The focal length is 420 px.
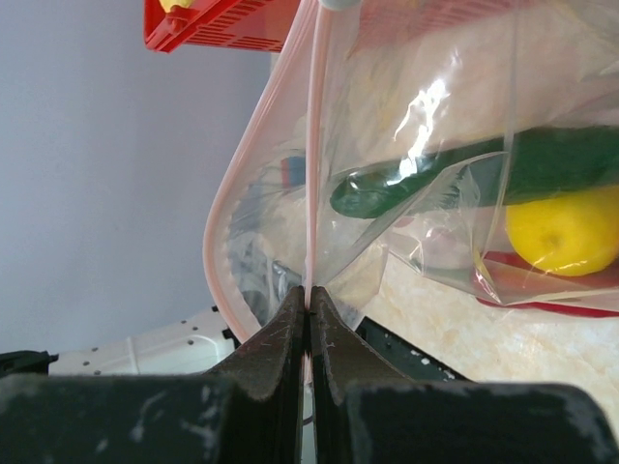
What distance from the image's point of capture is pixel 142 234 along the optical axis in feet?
2.476

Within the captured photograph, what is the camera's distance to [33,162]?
0.650 m

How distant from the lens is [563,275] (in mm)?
244

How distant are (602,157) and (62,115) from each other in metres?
0.708

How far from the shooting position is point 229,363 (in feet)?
0.265

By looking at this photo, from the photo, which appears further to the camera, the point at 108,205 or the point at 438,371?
the point at 108,205

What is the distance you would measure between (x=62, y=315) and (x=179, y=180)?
305mm

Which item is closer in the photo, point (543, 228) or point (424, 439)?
point (424, 439)

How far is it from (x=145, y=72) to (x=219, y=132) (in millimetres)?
155

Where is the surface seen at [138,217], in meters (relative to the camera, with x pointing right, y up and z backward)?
(-0.301, 0.027, -0.744)

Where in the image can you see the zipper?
[314, 145]

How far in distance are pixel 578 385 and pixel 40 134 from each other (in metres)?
0.750

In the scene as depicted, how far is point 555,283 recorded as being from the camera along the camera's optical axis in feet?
0.810

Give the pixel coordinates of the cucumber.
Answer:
[510, 164]

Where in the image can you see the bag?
(529, 87)

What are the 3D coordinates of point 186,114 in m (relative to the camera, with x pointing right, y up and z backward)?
(-0.218, 0.208, -0.745)

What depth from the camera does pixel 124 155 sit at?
70.9cm

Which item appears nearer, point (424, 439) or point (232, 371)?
point (424, 439)

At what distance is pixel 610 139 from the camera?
218 millimetres

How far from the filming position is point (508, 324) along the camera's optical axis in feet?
1.172
